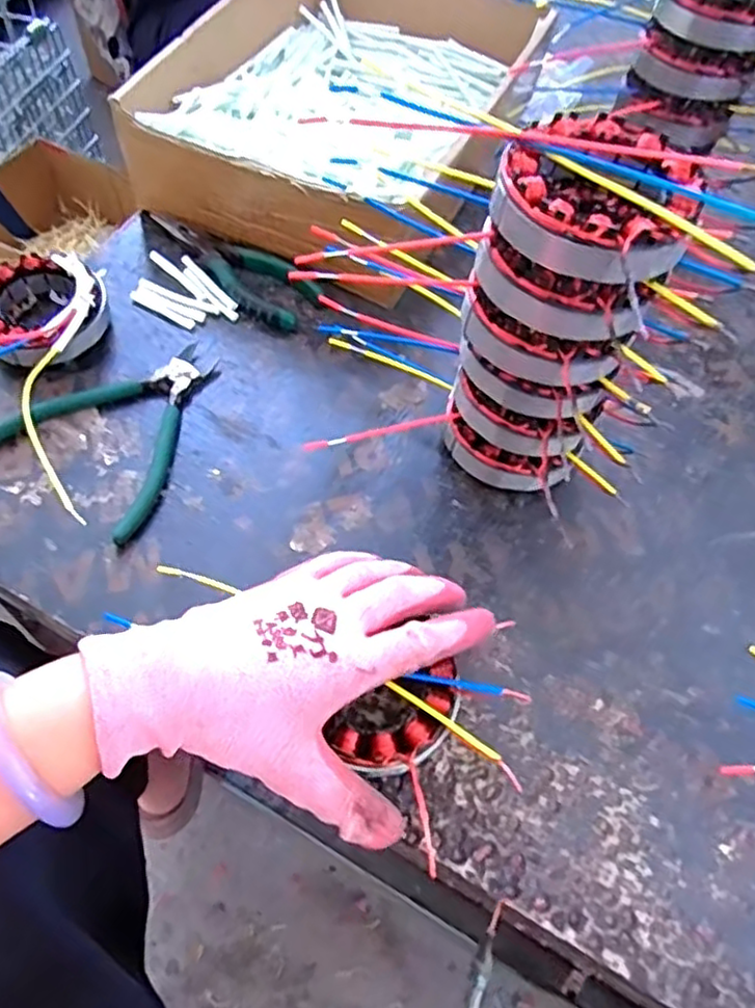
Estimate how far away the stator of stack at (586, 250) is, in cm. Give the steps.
Edge pixels: (492, 191), (680, 259)
Actual size ≈ 8.8 cm
Apparent size = √((680 − 492)² + (259 − 191)²) = 200 px
Focal length ≈ 700 px
Depth = focal length × actual size / apparent size = 700 × 8.8 / 200 = 30.8 cm
